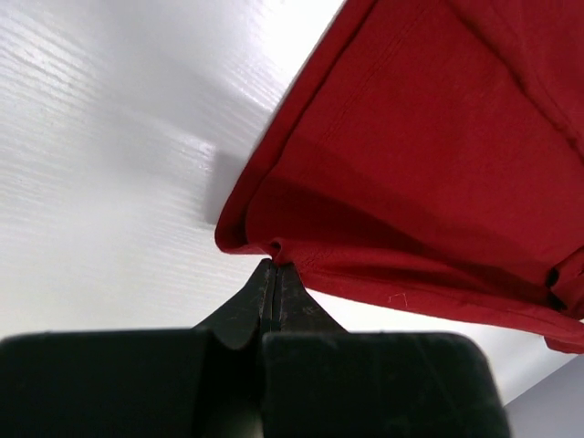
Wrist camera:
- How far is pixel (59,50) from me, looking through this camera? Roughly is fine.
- 0.13 m
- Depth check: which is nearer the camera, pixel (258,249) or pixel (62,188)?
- Pixel (62,188)
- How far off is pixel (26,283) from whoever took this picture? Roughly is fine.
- 0.19 m
